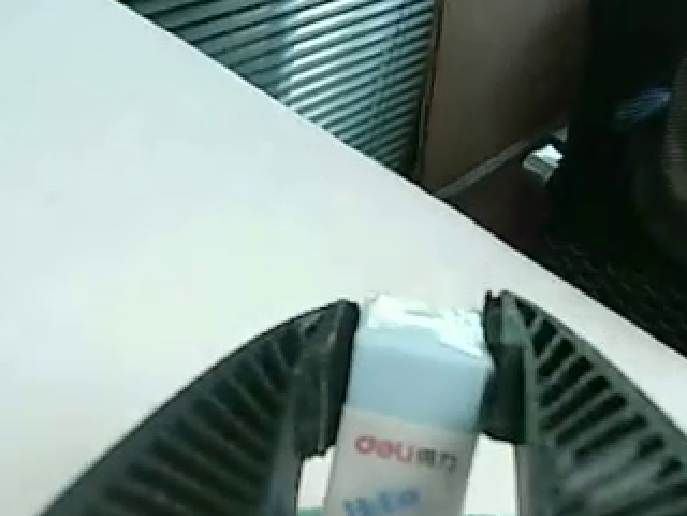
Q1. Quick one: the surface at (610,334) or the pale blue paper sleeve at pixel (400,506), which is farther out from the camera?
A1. It would be the surface at (610,334).

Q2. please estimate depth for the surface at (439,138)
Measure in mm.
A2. Approximately 1375 mm.

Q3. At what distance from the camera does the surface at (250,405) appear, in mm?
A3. Maybe 111 mm.

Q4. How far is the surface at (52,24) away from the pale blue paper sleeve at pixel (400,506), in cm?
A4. Straight line: 60.6 cm.

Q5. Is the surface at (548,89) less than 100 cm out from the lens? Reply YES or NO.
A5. NO

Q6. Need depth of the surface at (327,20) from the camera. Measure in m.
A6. Depth: 1.157 m.

